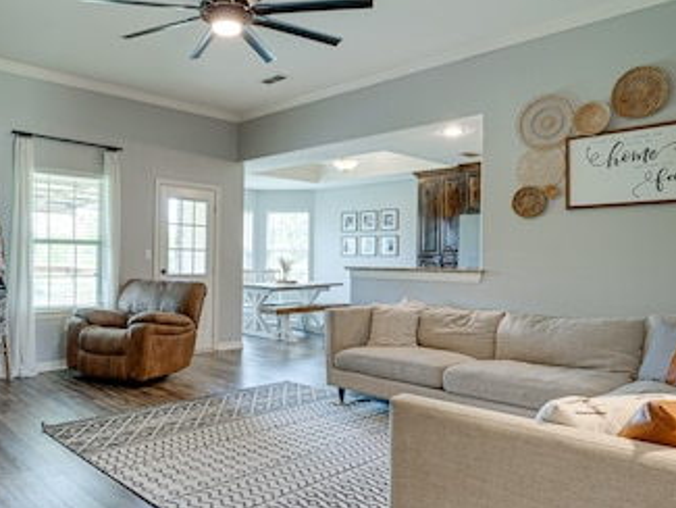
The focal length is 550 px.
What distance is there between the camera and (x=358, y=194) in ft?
34.4

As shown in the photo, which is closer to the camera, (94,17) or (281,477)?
(281,477)

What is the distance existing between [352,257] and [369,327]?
598cm

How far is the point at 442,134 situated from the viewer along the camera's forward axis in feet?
20.9

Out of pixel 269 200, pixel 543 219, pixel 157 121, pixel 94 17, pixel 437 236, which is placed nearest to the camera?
pixel 94 17

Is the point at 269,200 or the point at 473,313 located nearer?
the point at 473,313

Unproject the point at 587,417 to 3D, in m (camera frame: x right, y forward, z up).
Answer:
(0.62, 1.54, -0.42)

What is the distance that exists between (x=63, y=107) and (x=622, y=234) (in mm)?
4991

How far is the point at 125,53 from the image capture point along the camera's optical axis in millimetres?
4593

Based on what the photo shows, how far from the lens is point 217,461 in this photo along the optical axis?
3.03m

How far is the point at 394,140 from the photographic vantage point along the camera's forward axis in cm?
591

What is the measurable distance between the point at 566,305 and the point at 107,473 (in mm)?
3449

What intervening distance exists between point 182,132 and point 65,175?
1567 mm

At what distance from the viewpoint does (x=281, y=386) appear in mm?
4908

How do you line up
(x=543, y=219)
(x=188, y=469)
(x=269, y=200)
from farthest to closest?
1. (x=269, y=200)
2. (x=543, y=219)
3. (x=188, y=469)

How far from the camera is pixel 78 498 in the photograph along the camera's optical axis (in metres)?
2.42

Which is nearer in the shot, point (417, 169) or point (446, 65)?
point (446, 65)

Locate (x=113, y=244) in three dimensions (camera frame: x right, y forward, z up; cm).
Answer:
(-239, 543, 10)

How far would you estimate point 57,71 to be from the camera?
16.4 feet

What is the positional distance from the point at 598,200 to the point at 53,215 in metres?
4.74

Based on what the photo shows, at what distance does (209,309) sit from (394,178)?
185 inches

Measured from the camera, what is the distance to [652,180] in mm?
4091

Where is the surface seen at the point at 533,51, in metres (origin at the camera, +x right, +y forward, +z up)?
(1.44, 4.57, 1.56)
